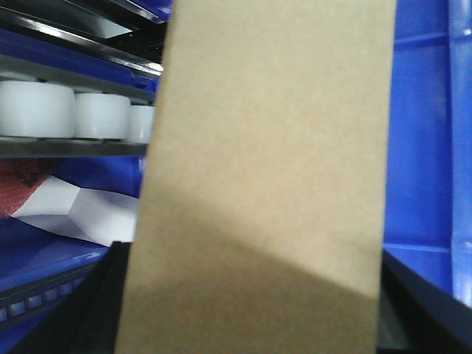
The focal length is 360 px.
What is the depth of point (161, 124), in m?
0.083
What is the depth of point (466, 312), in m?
0.070
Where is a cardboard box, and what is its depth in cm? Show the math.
Location: (265, 147)
Edges: (145, 171), (385, 184)
Size in pixels = sqrt((385 - 145)^2 + (184 - 171)^2) = 240 px
True size: about 5.2 cm
Depth = focal length * true size / size in pixels = 360 * 5.2 / 240 = 7.8 cm
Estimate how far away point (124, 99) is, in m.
0.229
